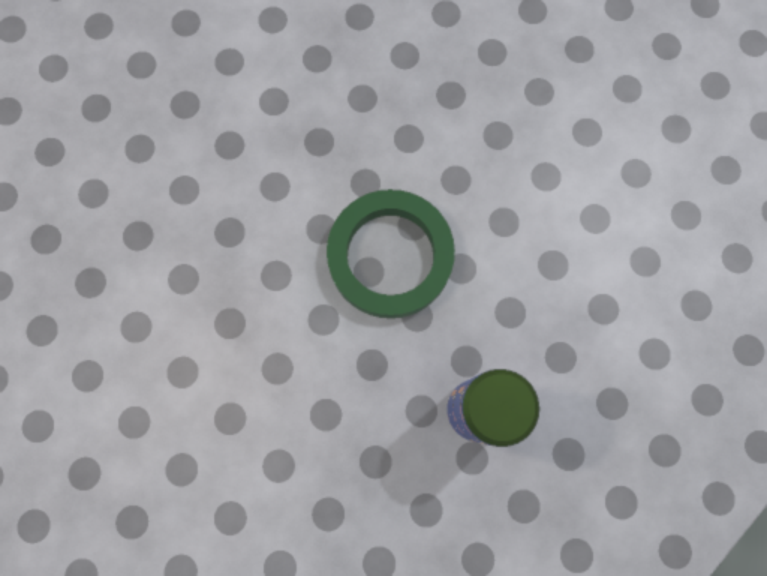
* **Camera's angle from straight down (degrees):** 10 degrees
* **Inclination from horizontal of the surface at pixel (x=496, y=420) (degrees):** 0 degrees
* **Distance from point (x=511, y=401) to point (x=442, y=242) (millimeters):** 180 mm
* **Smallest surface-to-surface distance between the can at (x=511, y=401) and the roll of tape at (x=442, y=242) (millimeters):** 72 mm
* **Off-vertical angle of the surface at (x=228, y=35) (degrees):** 90 degrees
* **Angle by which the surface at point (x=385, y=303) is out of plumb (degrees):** 90 degrees
